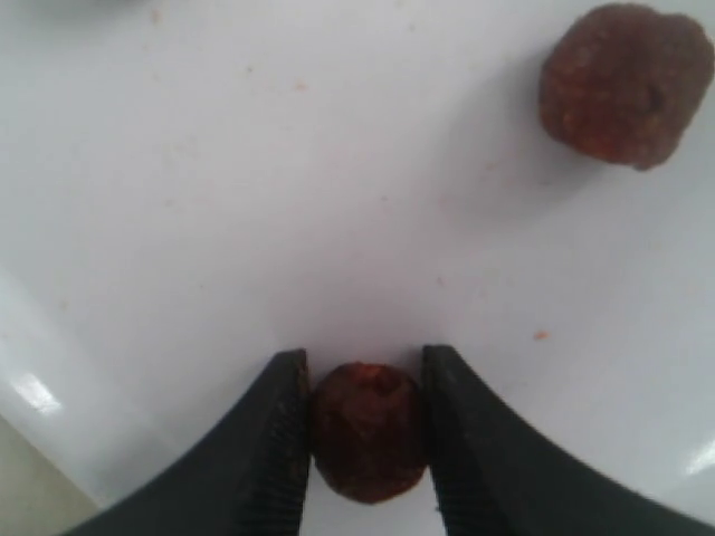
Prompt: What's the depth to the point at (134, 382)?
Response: 12.7 centimeters.

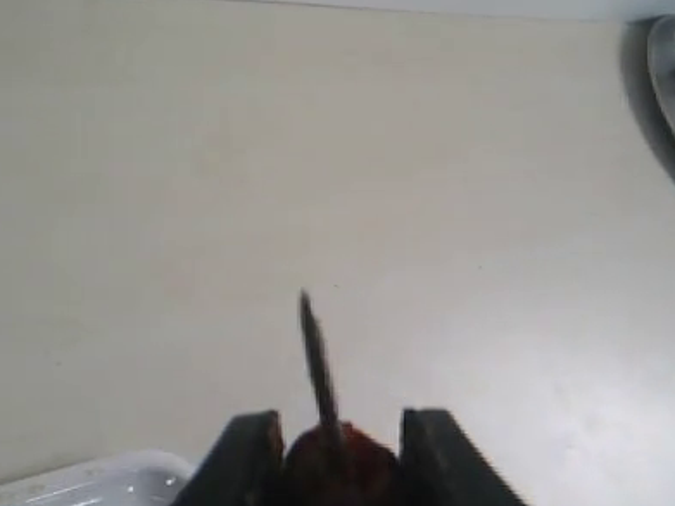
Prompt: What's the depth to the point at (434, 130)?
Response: 50.7 centimeters.

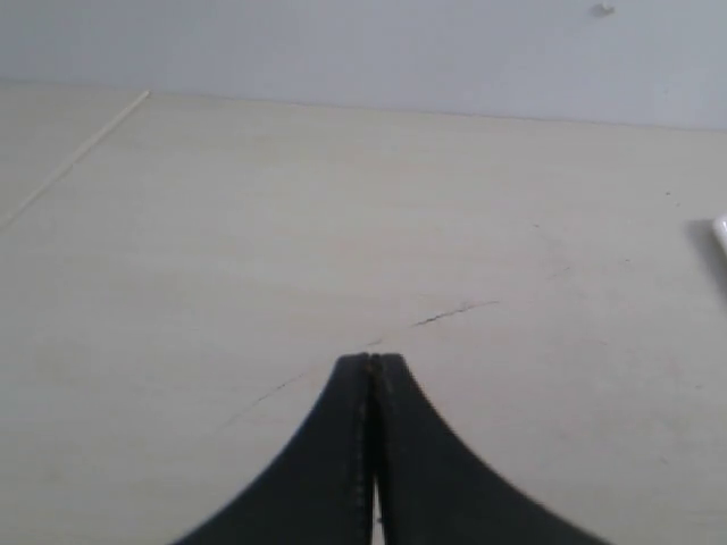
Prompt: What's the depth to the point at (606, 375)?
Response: 33.9 centimeters.

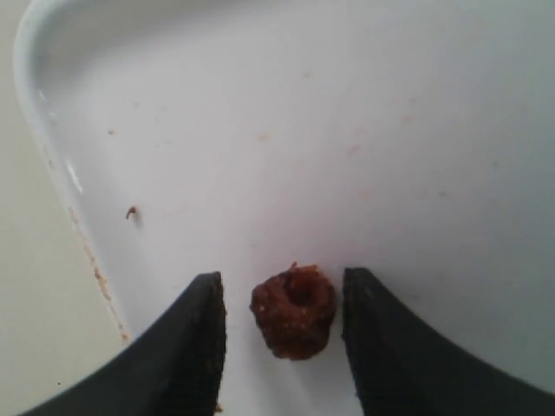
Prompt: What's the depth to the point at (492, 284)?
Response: 11.0 centimeters.

